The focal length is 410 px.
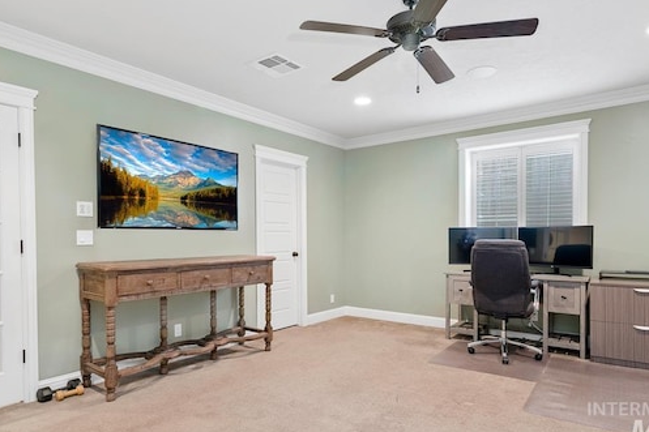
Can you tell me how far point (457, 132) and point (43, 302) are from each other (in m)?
4.56

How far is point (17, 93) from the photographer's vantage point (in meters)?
2.89

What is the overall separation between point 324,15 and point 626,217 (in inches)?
140

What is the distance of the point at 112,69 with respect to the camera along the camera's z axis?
3386mm

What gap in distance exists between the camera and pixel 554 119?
14.6ft

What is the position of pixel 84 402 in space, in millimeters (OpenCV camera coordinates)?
(-1657, 1286, 2914)

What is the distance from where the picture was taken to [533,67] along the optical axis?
11.2 feet

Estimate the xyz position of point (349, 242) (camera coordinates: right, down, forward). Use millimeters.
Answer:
(371, 380, 6093)

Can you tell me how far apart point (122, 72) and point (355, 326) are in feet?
12.5

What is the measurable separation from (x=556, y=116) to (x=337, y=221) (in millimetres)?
3058

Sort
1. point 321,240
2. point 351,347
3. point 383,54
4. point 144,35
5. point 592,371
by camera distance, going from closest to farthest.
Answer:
point 383,54 → point 144,35 → point 592,371 → point 351,347 → point 321,240

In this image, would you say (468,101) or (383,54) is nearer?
(383,54)

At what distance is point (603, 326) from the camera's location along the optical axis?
3.68 metres

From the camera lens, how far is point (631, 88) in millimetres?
3921

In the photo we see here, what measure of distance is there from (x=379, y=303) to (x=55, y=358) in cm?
382

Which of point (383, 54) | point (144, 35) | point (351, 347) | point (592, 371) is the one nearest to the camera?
point (383, 54)

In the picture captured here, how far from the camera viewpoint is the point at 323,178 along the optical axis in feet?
18.9

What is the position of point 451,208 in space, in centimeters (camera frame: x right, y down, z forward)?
(159, -10, 514)

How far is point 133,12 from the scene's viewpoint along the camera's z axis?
260 centimetres

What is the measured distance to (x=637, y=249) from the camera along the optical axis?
3.98m

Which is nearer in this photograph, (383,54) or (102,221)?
(383,54)

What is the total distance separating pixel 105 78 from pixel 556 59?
368 centimetres
